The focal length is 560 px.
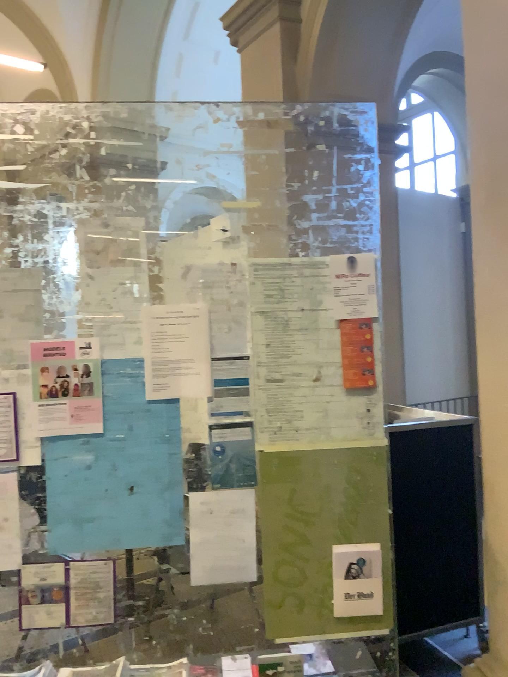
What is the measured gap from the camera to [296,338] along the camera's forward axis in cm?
184

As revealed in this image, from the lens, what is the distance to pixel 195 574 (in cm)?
179

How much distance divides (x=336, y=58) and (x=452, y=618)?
363 centimetres

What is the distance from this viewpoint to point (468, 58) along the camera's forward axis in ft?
7.43

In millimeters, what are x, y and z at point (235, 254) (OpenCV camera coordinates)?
(-56, -250, 1820)

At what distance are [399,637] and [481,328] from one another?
5.07 ft

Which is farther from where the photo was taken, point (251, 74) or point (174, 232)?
point (251, 74)

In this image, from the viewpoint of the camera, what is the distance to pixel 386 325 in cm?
448

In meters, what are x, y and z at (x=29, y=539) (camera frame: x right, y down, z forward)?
(-0.70, 0.65, 1.75)

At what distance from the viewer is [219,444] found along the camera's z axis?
1.81 metres

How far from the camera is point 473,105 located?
2234 mm

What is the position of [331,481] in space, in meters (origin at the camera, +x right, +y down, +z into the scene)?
(0.25, 0.49, 1.84)

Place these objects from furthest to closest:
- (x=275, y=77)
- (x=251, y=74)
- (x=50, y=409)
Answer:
(x=251, y=74) > (x=275, y=77) > (x=50, y=409)

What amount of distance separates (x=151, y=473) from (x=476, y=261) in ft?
4.98

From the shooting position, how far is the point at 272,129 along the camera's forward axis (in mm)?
1854

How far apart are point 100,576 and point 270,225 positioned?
1237 mm

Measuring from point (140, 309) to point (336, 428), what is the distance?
29.2 inches

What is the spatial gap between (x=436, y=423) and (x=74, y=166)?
2.04 meters

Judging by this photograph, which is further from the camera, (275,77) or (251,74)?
(251,74)

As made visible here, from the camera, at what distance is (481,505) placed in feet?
7.62

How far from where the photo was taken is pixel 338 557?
5.85 ft

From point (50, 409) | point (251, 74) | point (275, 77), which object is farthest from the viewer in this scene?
point (251, 74)

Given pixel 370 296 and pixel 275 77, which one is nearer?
pixel 370 296
